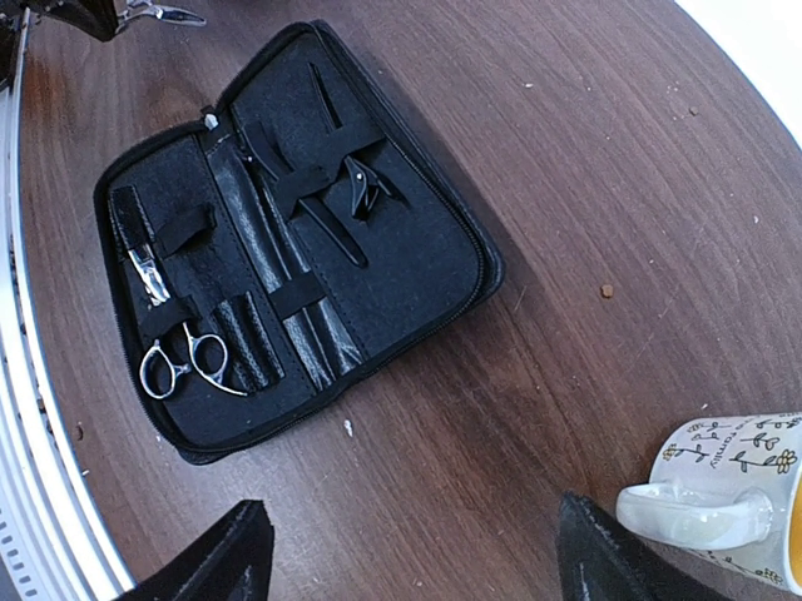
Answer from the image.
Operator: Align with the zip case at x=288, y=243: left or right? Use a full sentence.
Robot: From the hand's current position, the zip case at x=288, y=243 is to the left.
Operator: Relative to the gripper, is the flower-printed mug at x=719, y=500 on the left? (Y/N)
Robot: N
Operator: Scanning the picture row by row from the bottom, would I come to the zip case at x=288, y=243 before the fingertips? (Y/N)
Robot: N.
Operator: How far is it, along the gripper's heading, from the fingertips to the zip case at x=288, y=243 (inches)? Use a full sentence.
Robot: The gripper's remaining advance to be level with the zip case at x=288, y=243 is 6.6 in.
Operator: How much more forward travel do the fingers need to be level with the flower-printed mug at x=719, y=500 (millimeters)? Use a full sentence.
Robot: Projected onto the approach axis, the distance from the fingertips to the flower-printed mug at x=719, y=500 comes to 30 mm.
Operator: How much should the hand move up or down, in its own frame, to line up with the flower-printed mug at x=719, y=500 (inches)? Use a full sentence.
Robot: The up/down move of the end effector in its own frame that lines it up with the flower-printed mug at x=719, y=500 is 2.1 in down.
